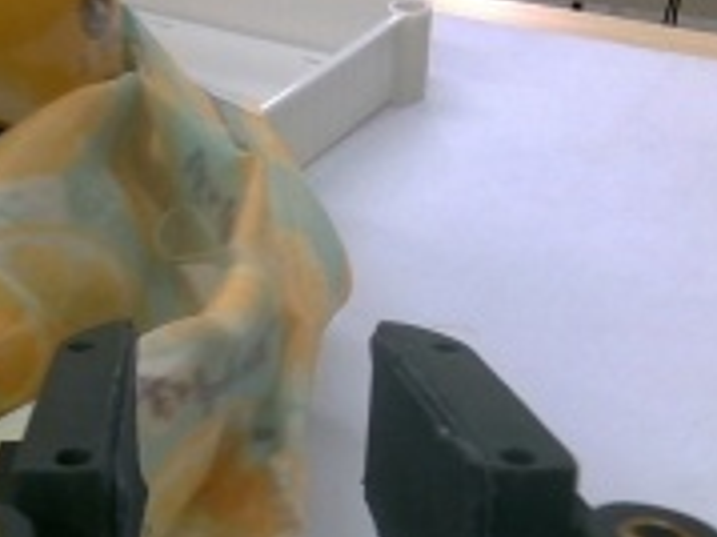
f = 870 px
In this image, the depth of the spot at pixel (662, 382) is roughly twenty-four centimetres.
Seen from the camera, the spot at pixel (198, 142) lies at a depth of fifteen centimetres.
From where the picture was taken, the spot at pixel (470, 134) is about thirty-five centimetres away.
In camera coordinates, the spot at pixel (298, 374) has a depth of fourteen centimetres.
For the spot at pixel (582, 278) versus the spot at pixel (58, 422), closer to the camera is the spot at pixel (58, 422).
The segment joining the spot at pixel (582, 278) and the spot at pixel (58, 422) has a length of twenty-two centimetres.
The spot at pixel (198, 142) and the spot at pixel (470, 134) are twenty-one centimetres apart.
